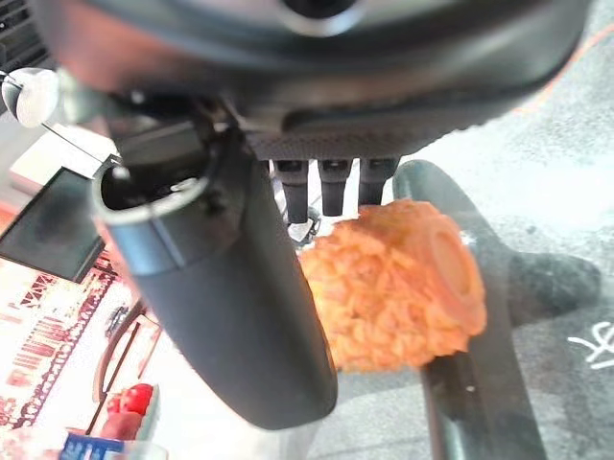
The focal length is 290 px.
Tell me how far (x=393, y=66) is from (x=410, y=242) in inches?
2.85

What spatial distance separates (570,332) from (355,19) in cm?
16.9

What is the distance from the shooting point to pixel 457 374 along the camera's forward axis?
0.421 feet

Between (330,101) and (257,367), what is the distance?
5.6cm

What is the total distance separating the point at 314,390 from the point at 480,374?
9.3 centimetres

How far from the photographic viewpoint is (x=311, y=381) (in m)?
0.073

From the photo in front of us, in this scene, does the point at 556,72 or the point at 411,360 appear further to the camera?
the point at 411,360

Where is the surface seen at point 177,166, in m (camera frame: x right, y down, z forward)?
(-0.022, -0.013, 0.050)

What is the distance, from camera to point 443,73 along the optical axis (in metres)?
0.047

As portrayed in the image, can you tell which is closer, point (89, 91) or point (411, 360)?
point (89, 91)

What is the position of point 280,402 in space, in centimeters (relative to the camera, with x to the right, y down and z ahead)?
(-0.6, 4.0, 7.0)

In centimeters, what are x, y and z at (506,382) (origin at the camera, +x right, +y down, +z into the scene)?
(8.8, 6.3, 12.6)

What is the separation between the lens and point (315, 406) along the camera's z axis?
76 mm

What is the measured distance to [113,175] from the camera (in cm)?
4.8

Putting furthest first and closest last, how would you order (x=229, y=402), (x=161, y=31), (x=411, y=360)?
(x=411, y=360)
(x=229, y=402)
(x=161, y=31)

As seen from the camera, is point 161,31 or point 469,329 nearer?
point 161,31

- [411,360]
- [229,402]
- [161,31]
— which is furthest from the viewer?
[411,360]

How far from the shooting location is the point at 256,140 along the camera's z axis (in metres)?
0.064

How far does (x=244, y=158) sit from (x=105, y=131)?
0.073 ft

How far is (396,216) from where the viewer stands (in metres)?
0.114

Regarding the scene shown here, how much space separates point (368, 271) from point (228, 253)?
0.067 m

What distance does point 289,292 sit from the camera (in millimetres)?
64

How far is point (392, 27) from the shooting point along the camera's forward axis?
0.041 m
